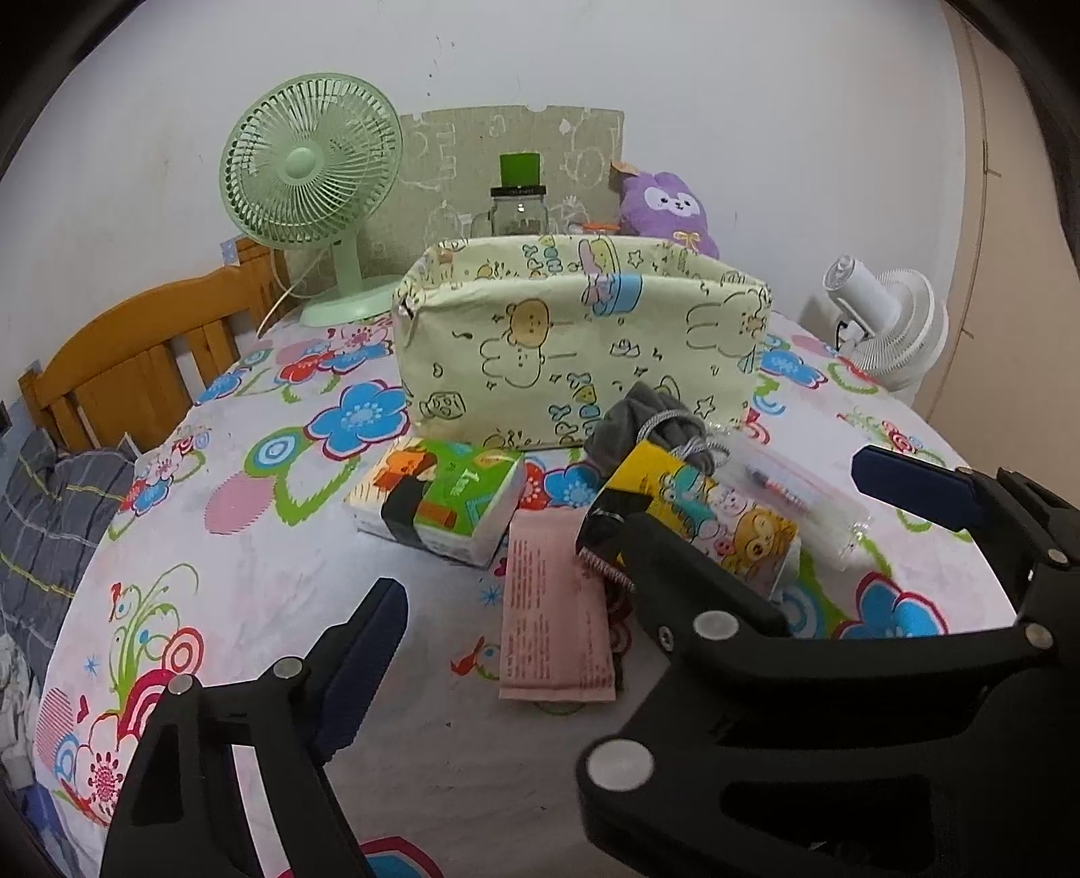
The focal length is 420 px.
Question: Going straight to the green desk fan from the pink packet at pixel (557, 641), does the wrist move toward the image's left or right side?
(1) left
(2) right
Answer: (1) left

Question: If the arm is centered on the pink packet at pixel (557, 641) and needs to be centered on the green desk fan, does it move left or right in the camera view?
(1) left
(2) right
Answer: (1) left

Question: Which would be harder to squeeze onto a nearly full shelf, the pink packet at pixel (557, 641) or the yellow cartoon-print fabric basket at pixel (519, 340)?
(1) the yellow cartoon-print fabric basket
(2) the pink packet
Answer: (1) the yellow cartoon-print fabric basket

